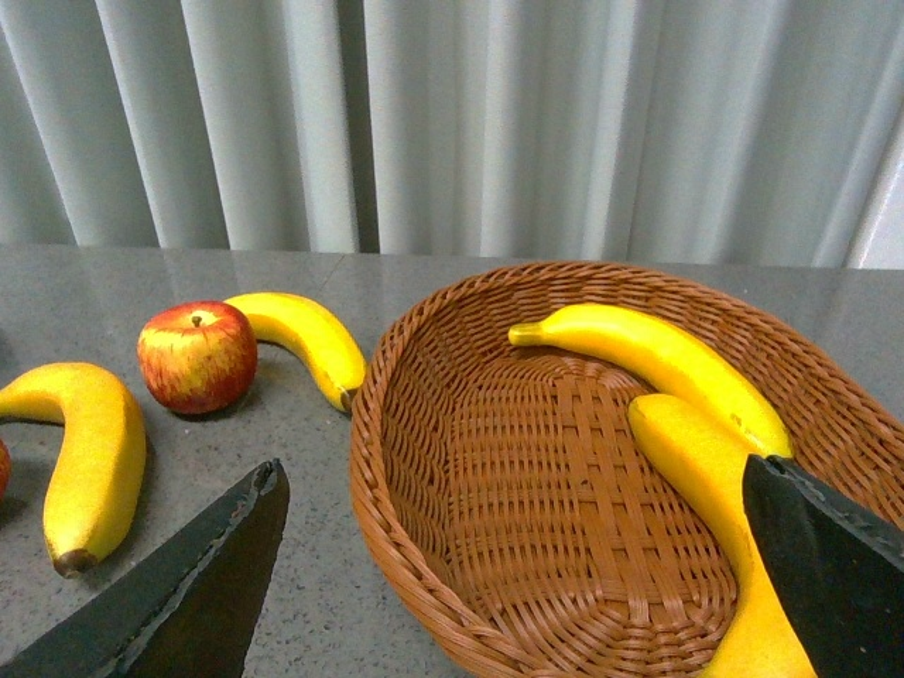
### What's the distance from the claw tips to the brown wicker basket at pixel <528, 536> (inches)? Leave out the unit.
7.5

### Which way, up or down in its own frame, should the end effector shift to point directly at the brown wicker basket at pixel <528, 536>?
down

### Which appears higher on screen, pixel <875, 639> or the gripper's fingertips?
the gripper's fingertips

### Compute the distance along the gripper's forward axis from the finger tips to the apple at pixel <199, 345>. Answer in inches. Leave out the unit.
8.7

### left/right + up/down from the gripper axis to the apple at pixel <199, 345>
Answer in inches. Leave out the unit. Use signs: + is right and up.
(-6.5, -4.0)

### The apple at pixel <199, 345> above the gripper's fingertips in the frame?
yes

